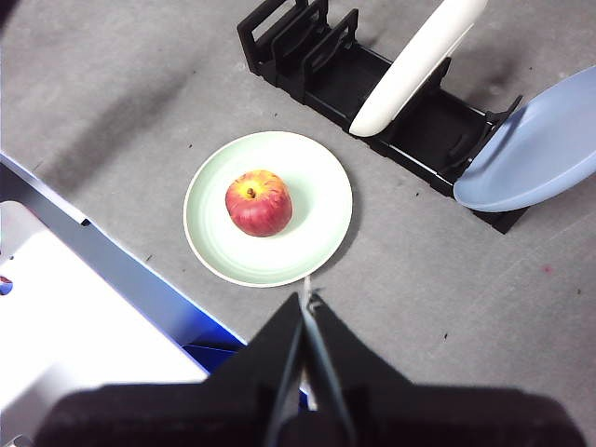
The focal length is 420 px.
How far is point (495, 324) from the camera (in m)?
0.438
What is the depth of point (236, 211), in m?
0.449
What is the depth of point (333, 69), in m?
0.576
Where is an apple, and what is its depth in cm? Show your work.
Location: (257, 197)
Edge pixels: (245, 174), (274, 234)
Size in the image = sqrt((274 - 245)^2 + (234 - 174)^2) = 67 px
Real size ≈ 7.3 cm
Depth = focal length * real size / size in the image = 420 * 7.3 / 67 = 45.8 cm
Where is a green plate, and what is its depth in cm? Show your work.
Location: (277, 260)
Edge pixels: (183, 209), (351, 209)
Size in the image = 351 - 183 = 168 px
Real size ≈ 19.8 cm
Depth = focal length * real size / size in the image = 420 * 19.8 / 168 = 49.5 cm
